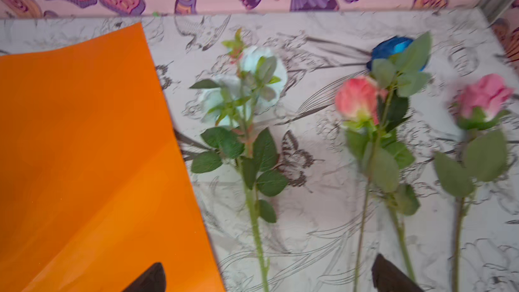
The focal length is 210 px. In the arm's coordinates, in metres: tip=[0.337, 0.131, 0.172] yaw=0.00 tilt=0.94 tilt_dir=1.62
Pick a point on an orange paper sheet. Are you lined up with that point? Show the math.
Orange paper sheet: at (84, 205)
Going straight down, the gripper lands at: (276, 272)
Offset right in the picture ≈ -0.245 m
Offset up in the picture ≈ 0.073 m
Picture right, in the arm's axes = (cos(yaw), sin(yaw)) = (cos(0.00), sin(0.00)) = (1.000, 0.000)
Picture up, in the arm's axes = (-sin(yaw), cos(yaw)) = (0.000, 1.000)
Move = offset right × picture right + offset up × picture up = -0.245 × (1.000, 0.000) + 0.073 × (0.000, 1.000) = (-0.245, 0.073) m
New position = tip + move = (0.337, 0.131) + (-0.245, 0.073) = (0.092, 0.204) m
Length of the move = √((-0.245)² + 0.073²) = 0.256 m
Lined up (within 0.02 m)? 0.256 ≥ 0.02, so no
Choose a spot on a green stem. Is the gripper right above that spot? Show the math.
Green stem: at (358, 259)
Going straight down, the gripper lands at: (276, 272)
Offset right in the picture ≈ 0.093 m
Offset up in the picture ≈ 0.011 m
Picture right, in the arm's axes = (cos(yaw), sin(yaw)) = (cos(0.00), sin(0.00)) = (1.000, 0.000)
Picture up, in the arm's axes = (-sin(yaw), cos(yaw)) = (0.000, 1.000)
Move = offset right × picture right + offset up × picture up = 0.093 × (1.000, 0.000) + 0.011 × (0.000, 1.000) = (0.093, 0.011) m
New position = tip + move = (0.337, 0.131) + (0.093, 0.011) = (0.430, 0.142) m
Length of the move = √(0.093² + 0.011²) = 0.094 m
Lined up (within 0.02 m)? 0.094 ≥ 0.02, so no
